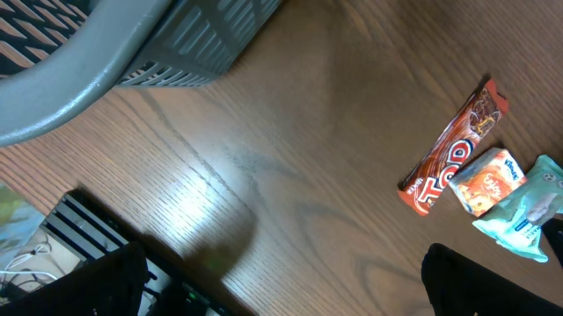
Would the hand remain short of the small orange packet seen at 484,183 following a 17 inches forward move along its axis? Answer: no
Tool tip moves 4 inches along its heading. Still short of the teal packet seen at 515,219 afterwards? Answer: yes
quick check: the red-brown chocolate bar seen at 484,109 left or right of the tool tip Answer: right
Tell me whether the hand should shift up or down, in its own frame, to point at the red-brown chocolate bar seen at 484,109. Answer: down
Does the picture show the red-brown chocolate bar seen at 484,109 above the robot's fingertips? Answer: yes
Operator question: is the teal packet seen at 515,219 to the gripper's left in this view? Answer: no
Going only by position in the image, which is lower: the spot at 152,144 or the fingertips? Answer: the fingertips
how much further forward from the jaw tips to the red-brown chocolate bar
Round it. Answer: 10 inches
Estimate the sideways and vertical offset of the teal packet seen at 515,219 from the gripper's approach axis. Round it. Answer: 11 inches right and 6 inches down
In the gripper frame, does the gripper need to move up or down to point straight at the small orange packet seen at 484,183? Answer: down
